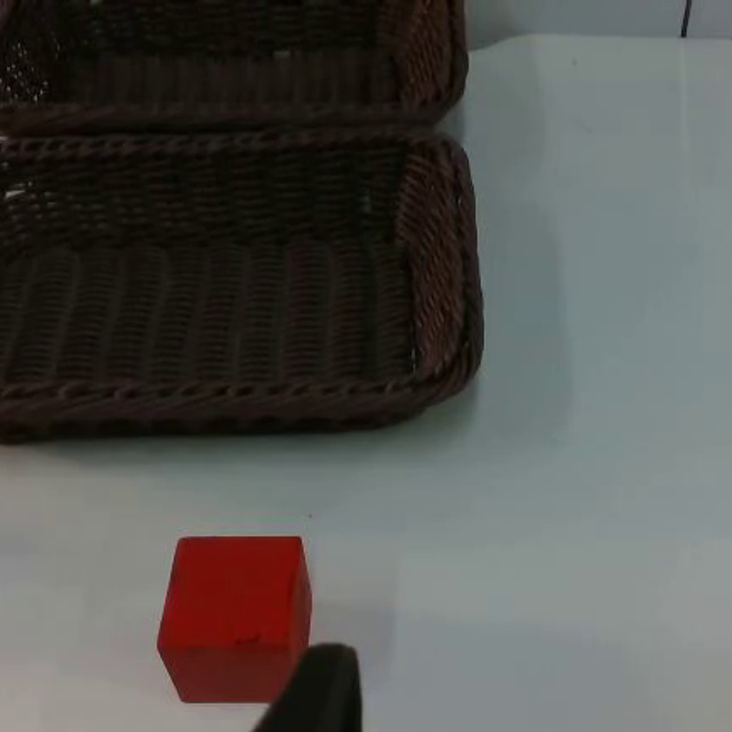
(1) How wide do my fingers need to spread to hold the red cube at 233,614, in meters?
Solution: Approx. 0.058 meters.
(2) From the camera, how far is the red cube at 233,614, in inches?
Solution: Approx. 15.1 inches.
